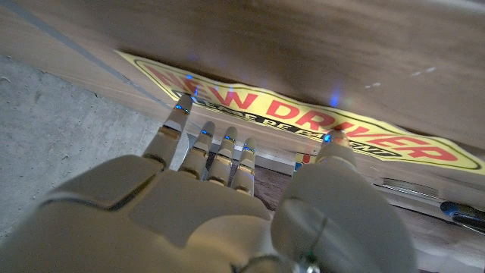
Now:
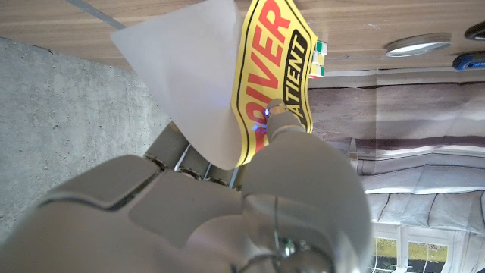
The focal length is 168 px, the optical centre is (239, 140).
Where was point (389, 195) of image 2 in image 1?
out of view
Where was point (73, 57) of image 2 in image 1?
[112, 101]
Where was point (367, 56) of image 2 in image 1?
[365, 176]
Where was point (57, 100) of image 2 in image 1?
[79, 134]
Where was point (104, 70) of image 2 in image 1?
[132, 114]
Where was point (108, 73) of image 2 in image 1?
[133, 117]
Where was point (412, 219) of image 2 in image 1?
out of view
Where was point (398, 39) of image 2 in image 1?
[394, 179]
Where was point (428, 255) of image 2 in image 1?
out of view
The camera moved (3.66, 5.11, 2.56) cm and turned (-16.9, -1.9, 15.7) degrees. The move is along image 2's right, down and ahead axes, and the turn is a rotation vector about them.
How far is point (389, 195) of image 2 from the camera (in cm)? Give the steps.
Same point in image 1: out of view, so can't triangulate
Depth by eye ≈ 67.6 cm
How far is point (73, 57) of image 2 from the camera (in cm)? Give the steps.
Same point in image 1: (112, 101)
Lens distortion: small, but non-square pixels can throw off triangulation
Depth by eye ≈ 39.5 cm
